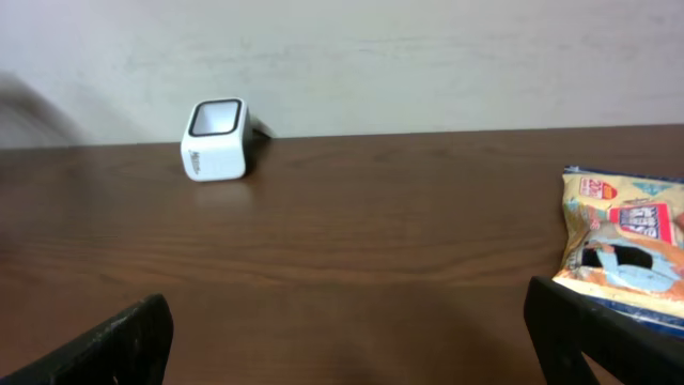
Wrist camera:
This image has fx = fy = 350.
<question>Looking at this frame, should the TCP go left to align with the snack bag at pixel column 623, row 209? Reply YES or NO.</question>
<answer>NO</answer>
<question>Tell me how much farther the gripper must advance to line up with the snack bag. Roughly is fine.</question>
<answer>232 millimetres</answer>
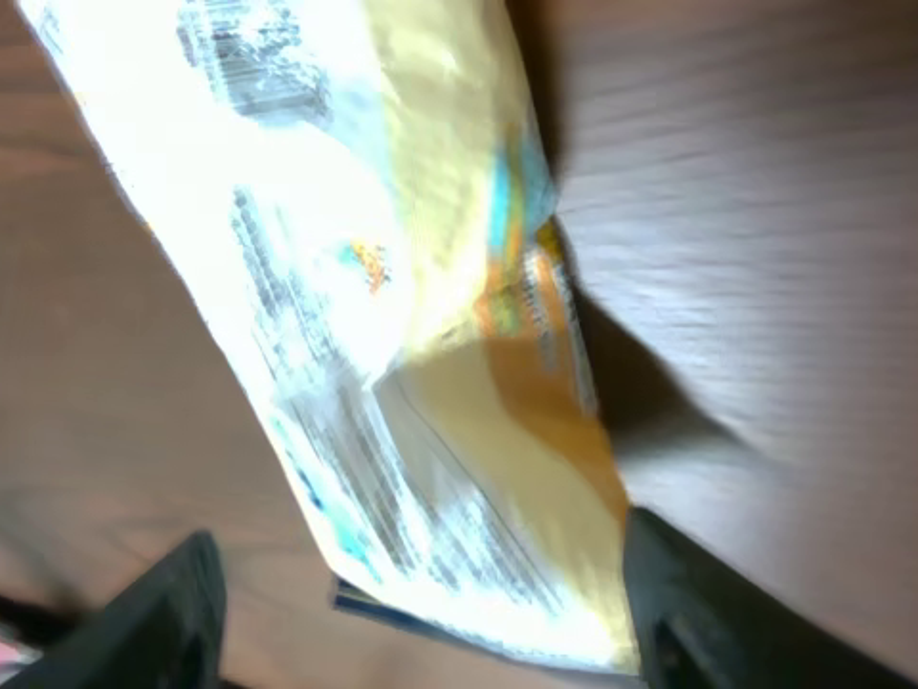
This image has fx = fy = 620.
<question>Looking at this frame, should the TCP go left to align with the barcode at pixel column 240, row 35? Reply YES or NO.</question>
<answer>YES</answer>
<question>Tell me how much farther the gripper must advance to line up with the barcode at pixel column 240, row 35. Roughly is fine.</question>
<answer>44 millimetres</answer>
